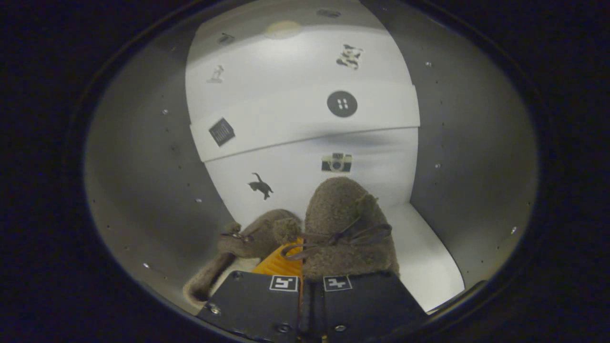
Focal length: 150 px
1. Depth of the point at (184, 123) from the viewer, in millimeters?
The camera is 171 millimeters from the point at (184, 123).
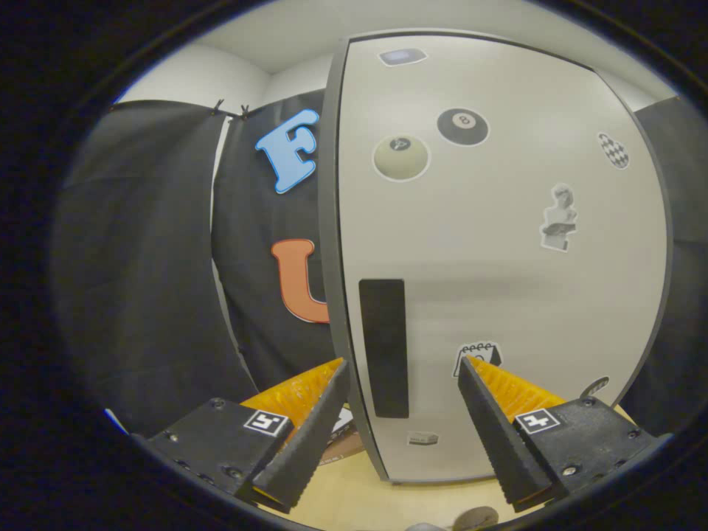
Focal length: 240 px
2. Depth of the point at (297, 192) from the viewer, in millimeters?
The camera is 776 millimeters from the point at (297, 192).
